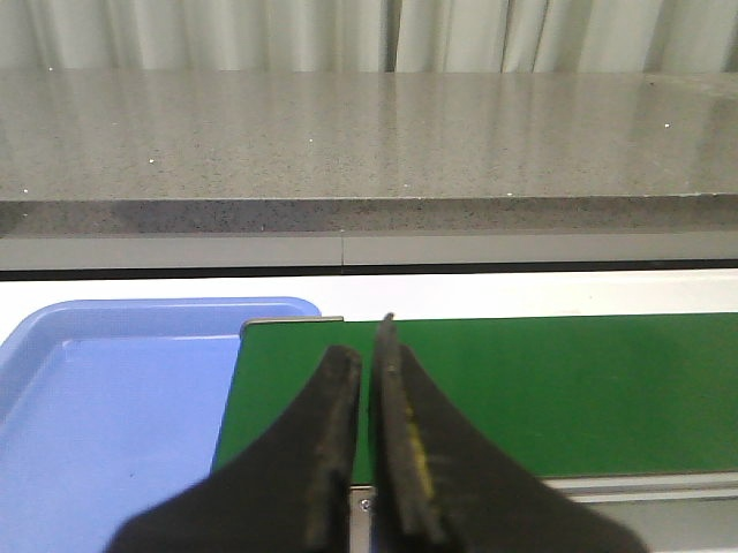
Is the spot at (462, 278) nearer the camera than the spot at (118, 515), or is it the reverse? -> the spot at (118, 515)
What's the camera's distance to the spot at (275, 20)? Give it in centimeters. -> approx. 111.4 cm
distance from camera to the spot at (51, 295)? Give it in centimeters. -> approx. 59.2 cm
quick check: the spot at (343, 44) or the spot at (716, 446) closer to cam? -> the spot at (716, 446)
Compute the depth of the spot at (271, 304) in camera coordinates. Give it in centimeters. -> approx. 52.4 cm
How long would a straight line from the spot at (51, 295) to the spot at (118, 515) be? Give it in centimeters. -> approx. 30.7 cm
